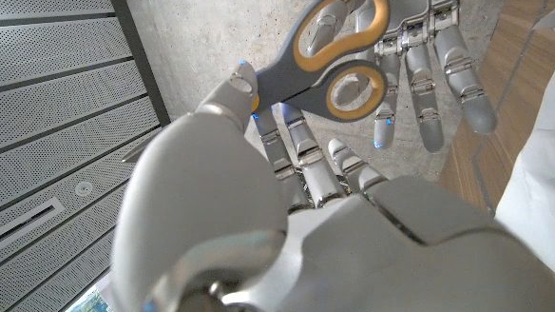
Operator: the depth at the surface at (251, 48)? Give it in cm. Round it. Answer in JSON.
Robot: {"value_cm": 90}
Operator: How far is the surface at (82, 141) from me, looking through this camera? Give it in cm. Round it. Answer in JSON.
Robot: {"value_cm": 105}
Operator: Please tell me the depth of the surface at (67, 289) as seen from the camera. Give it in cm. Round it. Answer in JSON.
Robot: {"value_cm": 109}
